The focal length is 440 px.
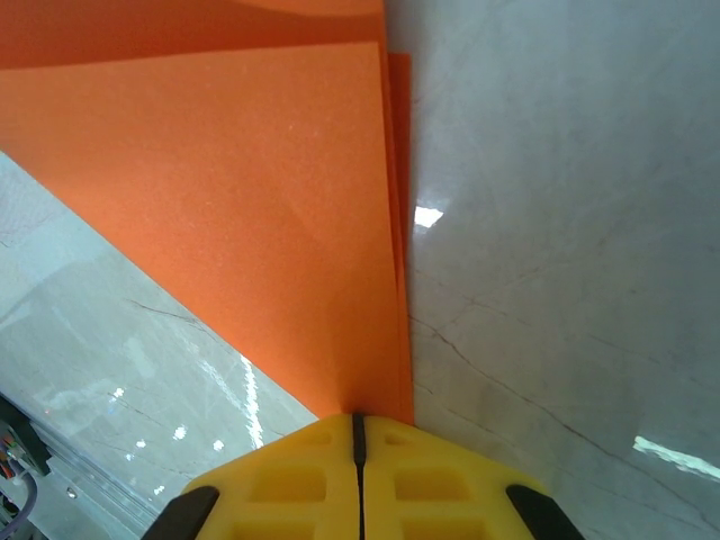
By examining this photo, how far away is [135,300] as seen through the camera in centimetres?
12.0

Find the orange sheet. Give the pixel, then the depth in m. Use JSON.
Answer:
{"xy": [225, 192], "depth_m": 0.073}

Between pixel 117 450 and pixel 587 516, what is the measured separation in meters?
0.215

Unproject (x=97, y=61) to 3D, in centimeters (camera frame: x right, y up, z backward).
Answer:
(-4.3, 3.5, -7.4)

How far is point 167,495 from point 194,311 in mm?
152

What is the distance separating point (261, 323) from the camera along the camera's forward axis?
0.088 metres

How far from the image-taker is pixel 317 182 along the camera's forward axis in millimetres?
62

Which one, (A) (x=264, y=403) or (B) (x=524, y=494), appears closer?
(B) (x=524, y=494)

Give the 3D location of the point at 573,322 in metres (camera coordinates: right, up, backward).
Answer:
(0.028, -0.006, -0.056)

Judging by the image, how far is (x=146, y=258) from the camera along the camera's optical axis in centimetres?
9.8

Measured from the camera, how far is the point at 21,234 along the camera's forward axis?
139 mm

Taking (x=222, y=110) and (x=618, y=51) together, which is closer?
(x=618, y=51)

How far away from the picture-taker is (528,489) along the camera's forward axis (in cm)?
6.1

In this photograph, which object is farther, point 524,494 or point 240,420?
point 240,420

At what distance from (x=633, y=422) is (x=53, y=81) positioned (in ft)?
0.367

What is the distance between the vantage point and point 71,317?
0.505 feet

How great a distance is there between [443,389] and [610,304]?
0.031 meters

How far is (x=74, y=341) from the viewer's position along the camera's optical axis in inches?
6.48
